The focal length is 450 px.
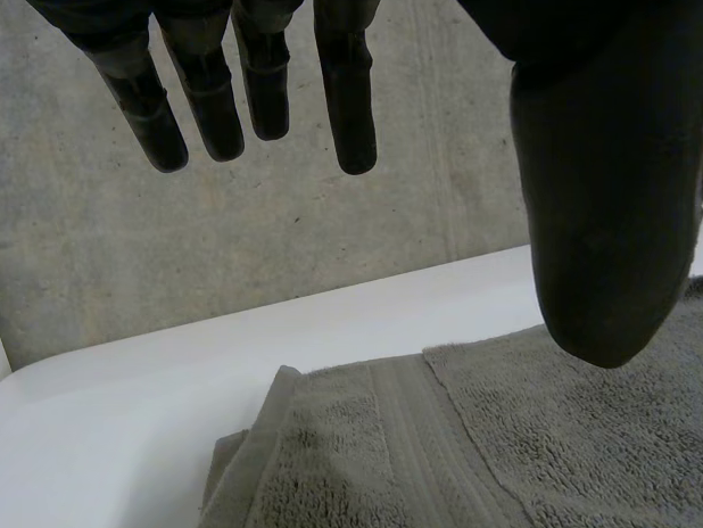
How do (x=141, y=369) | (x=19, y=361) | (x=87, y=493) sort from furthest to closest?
(x=19, y=361) > (x=141, y=369) > (x=87, y=493)

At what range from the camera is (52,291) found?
0.51 meters

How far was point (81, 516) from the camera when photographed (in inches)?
8.96

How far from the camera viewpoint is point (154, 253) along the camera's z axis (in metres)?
0.53

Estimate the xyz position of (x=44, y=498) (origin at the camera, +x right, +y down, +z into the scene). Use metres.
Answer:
(-0.171, 0.131, 0.246)

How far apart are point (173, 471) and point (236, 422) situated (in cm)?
5.3

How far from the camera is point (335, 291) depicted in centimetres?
58.5

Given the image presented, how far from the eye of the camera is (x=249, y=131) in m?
0.54

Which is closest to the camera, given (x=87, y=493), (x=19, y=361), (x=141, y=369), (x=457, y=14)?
(x=87, y=493)

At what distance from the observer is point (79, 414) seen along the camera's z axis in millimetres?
345

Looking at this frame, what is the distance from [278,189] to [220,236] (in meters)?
0.09

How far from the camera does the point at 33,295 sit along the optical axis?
50.7 cm

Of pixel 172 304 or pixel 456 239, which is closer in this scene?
pixel 172 304

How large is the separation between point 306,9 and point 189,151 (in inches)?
8.78

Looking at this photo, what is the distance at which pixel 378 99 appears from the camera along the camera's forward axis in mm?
576

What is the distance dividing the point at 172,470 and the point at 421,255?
0.44 meters

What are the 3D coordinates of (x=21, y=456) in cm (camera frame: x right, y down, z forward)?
(-22.3, 13.0, 29.7)

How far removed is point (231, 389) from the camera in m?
0.35

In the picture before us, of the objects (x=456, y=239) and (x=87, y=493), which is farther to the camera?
(x=456, y=239)

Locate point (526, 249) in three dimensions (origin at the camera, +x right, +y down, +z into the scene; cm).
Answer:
(24.9, -2.0, 63.6)

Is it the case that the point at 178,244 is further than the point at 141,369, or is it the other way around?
the point at 178,244

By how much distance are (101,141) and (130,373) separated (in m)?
0.27

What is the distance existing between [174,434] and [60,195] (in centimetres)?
35.0
